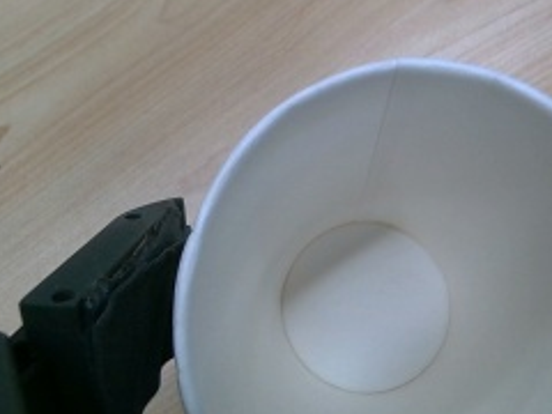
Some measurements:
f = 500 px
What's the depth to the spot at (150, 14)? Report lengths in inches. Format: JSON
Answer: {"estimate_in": 7.3}
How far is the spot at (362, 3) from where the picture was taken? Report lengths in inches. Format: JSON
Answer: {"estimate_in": 7.1}
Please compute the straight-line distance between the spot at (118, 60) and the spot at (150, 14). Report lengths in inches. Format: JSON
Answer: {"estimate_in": 0.8}
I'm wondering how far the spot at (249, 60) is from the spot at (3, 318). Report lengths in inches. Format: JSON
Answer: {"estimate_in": 4.5}
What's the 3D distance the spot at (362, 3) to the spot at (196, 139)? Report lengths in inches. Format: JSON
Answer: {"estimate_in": 3.0}
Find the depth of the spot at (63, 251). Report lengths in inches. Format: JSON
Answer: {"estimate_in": 6.7}
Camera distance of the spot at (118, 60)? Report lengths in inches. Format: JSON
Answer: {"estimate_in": 7.2}
